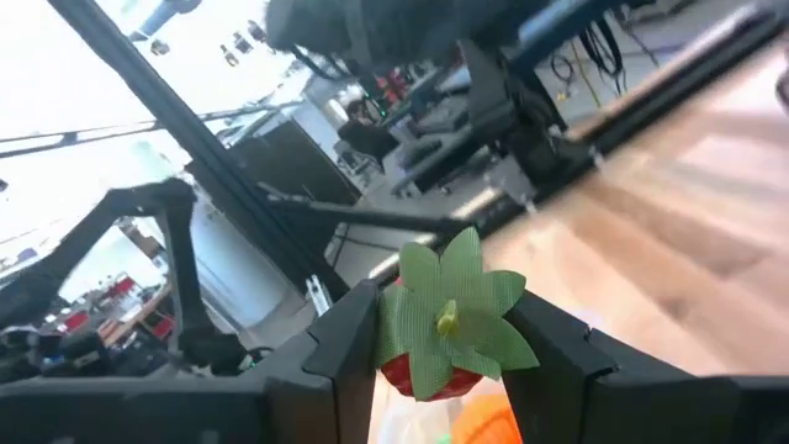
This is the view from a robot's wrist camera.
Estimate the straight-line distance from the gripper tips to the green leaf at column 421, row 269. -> 2.0 centimetres.
